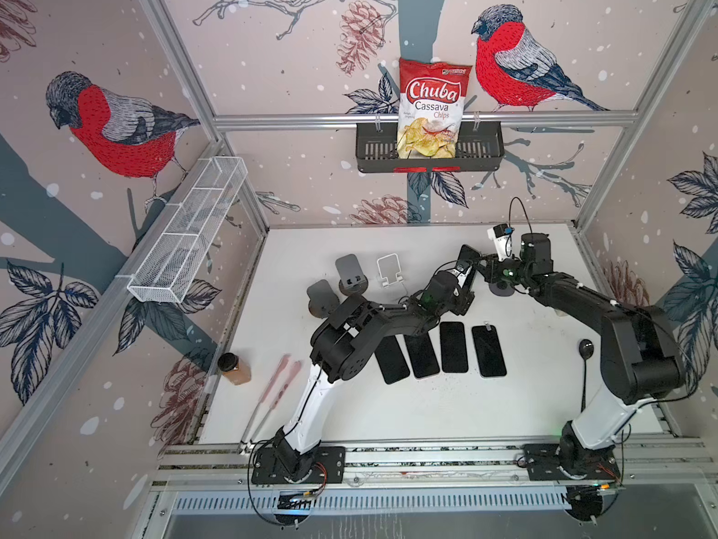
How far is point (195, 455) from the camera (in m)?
0.775
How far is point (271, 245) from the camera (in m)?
1.222
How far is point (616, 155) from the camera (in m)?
1.032
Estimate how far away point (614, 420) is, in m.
0.555
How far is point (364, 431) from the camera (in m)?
0.817
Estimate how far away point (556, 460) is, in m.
0.745
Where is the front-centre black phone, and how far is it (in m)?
(486, 342), 0.943 m
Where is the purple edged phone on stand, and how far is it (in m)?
(424, 362), 0.902 m
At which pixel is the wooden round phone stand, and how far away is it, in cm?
(353, 280), 101.1 cm
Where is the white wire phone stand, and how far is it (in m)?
(389, 267), 0.997 m
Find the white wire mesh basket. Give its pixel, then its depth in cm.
(164, 270), 71.5 cm
